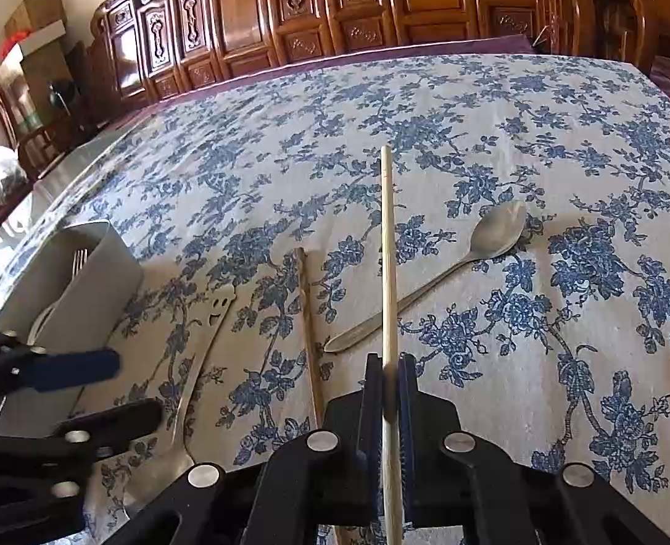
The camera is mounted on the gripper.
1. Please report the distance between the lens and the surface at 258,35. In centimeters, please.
119.8 cm
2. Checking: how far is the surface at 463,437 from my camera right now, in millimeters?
78 mm
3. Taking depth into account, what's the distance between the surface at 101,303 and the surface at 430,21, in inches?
46.5 in
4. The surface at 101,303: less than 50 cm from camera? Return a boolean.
true
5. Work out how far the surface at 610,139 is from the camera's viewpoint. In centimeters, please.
26.4 cm
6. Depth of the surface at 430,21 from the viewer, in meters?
0.980 m
